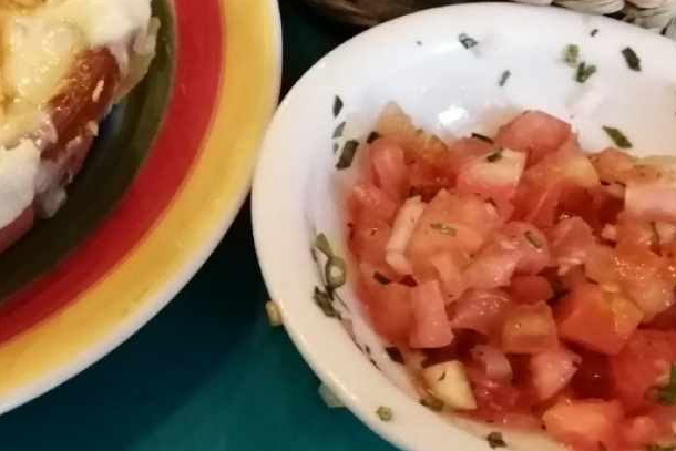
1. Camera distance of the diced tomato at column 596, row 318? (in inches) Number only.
15.2
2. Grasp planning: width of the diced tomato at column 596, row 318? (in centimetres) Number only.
1.2
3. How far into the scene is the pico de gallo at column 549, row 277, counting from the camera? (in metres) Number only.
0.396
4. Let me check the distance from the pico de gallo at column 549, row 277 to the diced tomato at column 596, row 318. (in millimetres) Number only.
15
